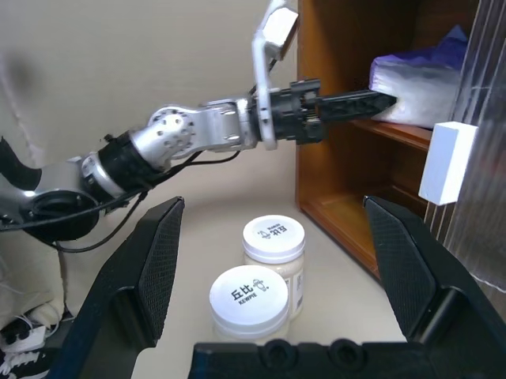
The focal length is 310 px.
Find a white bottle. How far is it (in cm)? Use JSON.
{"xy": [248, 296], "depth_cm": 22.0}
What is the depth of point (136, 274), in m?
0.070
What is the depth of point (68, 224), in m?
0.309
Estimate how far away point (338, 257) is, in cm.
38.0
